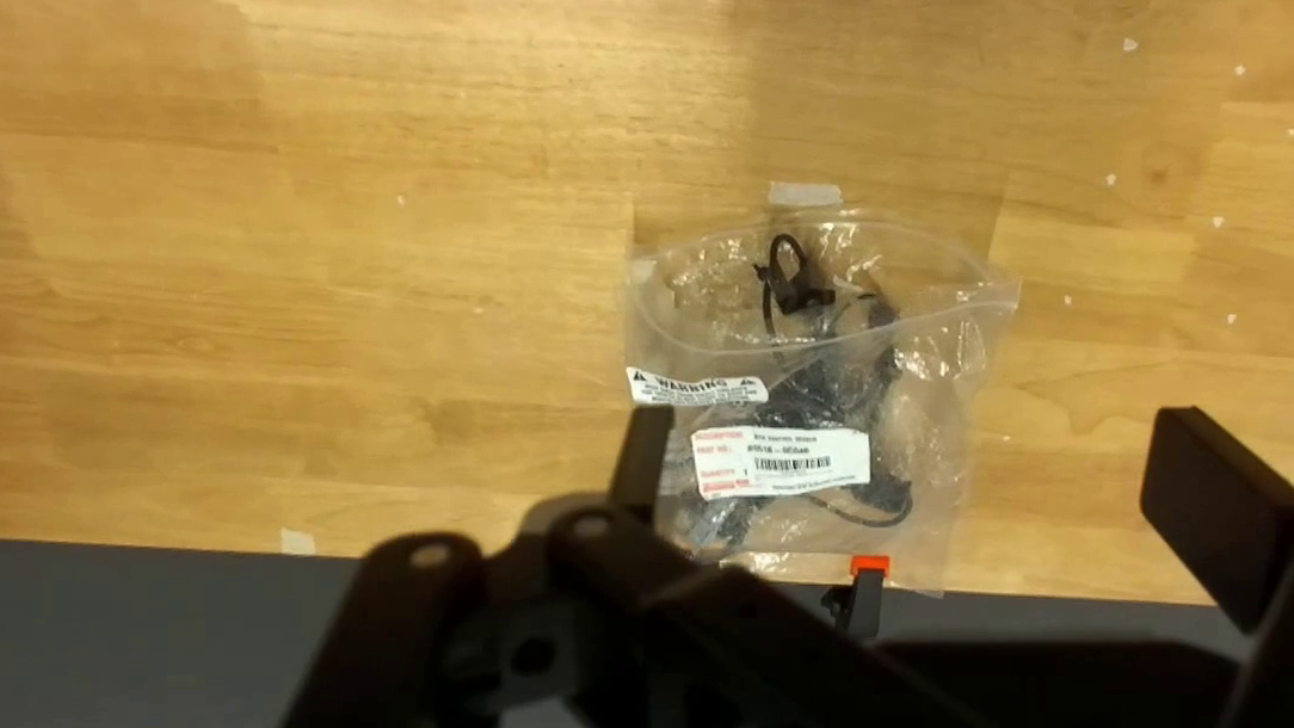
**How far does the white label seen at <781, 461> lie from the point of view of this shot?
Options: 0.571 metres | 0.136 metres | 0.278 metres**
0.571 metres

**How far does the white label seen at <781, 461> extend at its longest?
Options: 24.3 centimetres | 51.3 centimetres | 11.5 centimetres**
11.5 centimetres

